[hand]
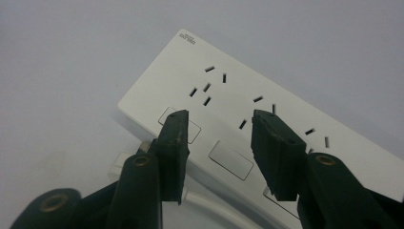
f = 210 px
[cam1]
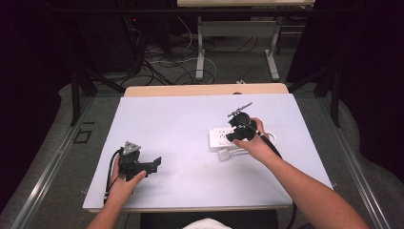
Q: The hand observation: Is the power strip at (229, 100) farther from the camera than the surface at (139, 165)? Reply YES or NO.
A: YES
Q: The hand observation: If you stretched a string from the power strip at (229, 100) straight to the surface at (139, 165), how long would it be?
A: ~0.100 m
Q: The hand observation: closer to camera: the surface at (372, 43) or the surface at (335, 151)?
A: The surface at (335, 151)
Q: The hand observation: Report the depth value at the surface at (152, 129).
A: ~0.150 m
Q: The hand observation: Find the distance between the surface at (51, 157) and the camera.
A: ~0.168 m
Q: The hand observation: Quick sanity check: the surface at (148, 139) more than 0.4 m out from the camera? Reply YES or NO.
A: NO
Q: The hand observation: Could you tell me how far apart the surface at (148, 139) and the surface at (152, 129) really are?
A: ~0.025 m
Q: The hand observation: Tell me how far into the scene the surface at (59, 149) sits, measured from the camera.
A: ~0.170 m
